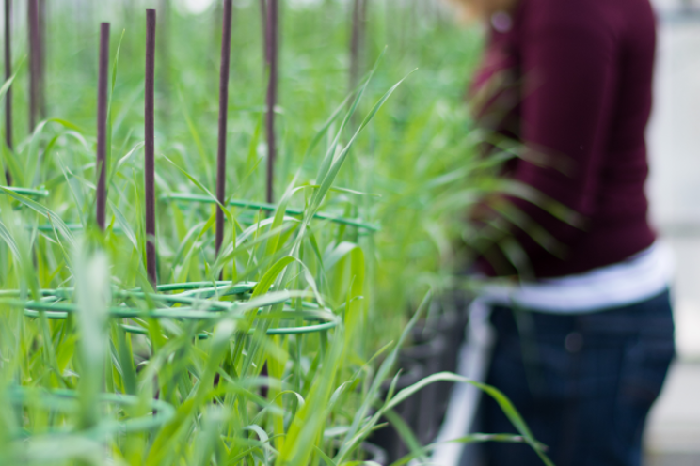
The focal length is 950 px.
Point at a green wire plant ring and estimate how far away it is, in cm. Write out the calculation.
Pixel: (183, 306)
Edge pixels: (0, 301), (339, 318)
Size in the image = sqrt((339 - 0)^2 + (318 - 301)^2) = 339 px
Physical size ≈ 28.1 cm
Depth = focal length * physical size / size in the image = 950 * 28.1 / 339 = 78.7 cm
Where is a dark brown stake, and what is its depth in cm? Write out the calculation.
Pixel: (150, 147)
Edge pixels: (150, 9), (153, 284)
Size in the image = sqrt((153 - 150)^2 + (284 - 9)^2) = 275 px
Physical size ≈ 23.9 cm
Depth = focal length * physical size / size in the image = 950 * 23.9 / 275 = 82.6 cm
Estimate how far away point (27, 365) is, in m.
0.875
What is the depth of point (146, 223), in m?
0.846
